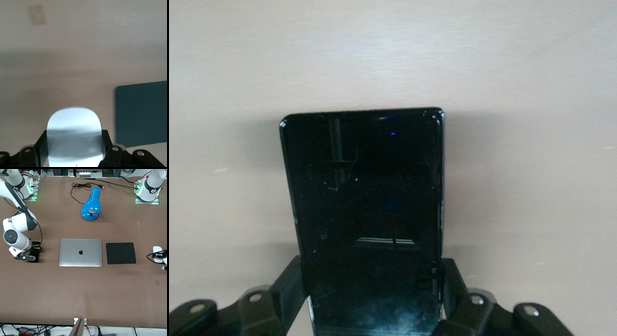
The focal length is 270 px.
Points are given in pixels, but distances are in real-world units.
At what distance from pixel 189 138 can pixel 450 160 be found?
148mm

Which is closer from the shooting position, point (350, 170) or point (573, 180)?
point (350, 170)

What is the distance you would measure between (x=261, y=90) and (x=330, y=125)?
62 mm

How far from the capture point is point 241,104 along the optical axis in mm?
147

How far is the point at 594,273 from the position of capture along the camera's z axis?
17.4 centimetres

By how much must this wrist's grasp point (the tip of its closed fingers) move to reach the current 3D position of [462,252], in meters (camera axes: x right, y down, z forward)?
(0.054, -0.007, 0.006)

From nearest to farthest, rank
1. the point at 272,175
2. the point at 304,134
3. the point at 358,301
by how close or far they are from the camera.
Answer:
the point at 304,134 < the point at 358,301 < the point at 272,175

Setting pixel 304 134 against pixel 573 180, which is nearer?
pixel 304 134

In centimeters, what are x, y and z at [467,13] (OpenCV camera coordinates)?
(3.7, -7.9, 13.7)

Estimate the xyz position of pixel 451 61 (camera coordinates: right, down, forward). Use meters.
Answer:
(0.030, -0.057, 0.142)

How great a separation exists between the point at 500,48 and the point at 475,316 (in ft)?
0.42

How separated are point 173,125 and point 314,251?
10.8 cm

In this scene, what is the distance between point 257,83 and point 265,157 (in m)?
0.04

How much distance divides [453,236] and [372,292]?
62 millimetres

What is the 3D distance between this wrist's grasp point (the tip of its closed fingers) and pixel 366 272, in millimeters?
35

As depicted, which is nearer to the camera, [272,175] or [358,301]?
[358,301]

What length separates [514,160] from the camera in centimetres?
15.6

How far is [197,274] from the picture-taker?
174 millimetres

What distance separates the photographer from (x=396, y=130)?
0.364ft

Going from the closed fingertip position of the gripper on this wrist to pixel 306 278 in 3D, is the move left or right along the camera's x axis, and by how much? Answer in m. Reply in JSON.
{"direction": "left", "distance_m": 0.033}

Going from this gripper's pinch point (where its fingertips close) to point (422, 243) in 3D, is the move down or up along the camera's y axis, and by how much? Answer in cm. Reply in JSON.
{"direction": "up", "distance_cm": 2.6}

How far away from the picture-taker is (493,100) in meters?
0.15

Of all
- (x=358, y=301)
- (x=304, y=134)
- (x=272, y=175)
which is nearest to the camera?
(x=304, y=134)

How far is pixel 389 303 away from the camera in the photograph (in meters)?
0.13

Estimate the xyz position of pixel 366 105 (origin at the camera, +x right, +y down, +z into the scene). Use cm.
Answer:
(-1.5, -3.5, 14.8)

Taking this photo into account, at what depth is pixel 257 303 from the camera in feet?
0.35

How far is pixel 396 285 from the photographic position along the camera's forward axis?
131 mm
